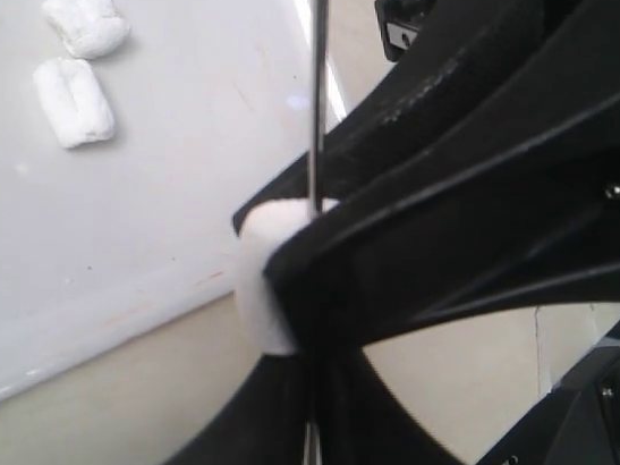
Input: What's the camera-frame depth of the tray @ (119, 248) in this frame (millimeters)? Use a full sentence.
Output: The camera is separated from the tray @ (119, 248) by 182 mm.
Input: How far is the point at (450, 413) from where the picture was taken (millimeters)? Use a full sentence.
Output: The camera is separated from the point at (450, 413) by 300 mm.
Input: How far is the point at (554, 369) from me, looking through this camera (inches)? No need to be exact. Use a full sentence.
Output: The z-distance from the camera to the point at (554, 369) is 16 in.
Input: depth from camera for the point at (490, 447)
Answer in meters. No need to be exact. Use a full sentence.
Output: From the viewpoint of this photo, the point at (490, 447) is 0.32 m away.
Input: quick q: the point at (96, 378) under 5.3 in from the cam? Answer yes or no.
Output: No
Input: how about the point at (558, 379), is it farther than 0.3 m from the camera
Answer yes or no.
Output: Yes
